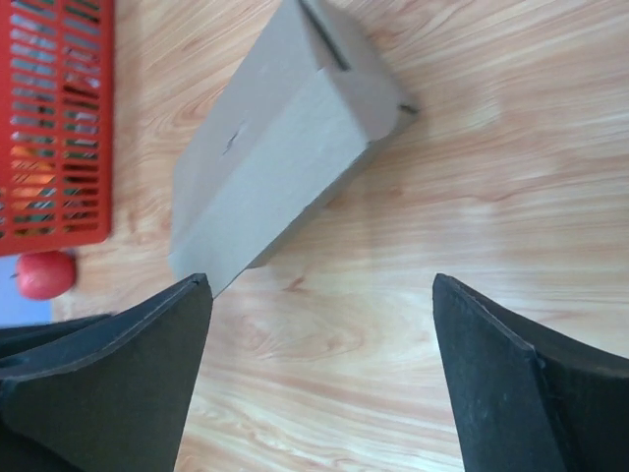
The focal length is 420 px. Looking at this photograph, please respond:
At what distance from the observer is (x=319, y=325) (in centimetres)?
30.9

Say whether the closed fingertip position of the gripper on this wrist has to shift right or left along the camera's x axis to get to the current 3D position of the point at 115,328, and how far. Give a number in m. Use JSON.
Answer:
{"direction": "left", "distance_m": 0.040}

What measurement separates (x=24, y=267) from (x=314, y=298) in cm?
48.7

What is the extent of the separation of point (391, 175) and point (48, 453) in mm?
231

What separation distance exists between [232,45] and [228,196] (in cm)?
19.0

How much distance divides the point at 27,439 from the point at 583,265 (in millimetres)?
217

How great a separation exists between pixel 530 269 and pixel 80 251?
0.615 m

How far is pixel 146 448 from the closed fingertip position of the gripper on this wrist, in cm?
7.0

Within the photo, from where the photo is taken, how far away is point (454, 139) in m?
0.237

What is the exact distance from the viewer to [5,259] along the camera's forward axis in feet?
2.371

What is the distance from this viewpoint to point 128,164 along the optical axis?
511mm

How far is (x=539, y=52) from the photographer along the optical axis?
0.206m

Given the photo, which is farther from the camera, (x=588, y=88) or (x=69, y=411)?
(x=588, y=88)

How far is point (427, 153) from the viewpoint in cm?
24.9

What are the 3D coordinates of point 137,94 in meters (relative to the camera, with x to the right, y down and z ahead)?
(-0.208, -0.165, 0.494)

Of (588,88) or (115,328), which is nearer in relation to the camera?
(115,328)

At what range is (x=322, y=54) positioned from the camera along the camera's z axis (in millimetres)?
211

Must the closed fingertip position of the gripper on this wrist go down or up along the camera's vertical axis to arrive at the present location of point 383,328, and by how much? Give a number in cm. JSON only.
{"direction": "down", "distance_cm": 4.3}

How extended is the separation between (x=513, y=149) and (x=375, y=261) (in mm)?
106

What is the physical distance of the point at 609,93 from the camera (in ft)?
0.614

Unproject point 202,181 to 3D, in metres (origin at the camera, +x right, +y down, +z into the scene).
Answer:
(-0.074, -0.036, 0.282)

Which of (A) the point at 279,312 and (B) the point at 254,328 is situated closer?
(A) the point at 279,312

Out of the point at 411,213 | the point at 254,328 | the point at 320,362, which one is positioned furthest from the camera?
the point at 254,328

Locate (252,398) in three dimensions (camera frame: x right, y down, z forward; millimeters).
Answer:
(-54, 140, 364)

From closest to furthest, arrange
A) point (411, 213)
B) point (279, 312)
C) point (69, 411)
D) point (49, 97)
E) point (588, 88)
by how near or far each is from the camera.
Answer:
point (69, 411)
point (588, 88)
point (411, 213)
point (279, 312)
point (49, 97)

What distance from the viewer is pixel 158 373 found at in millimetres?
104

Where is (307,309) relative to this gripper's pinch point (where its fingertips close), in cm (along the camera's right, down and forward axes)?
(-0.2, 3.8, 16.9)
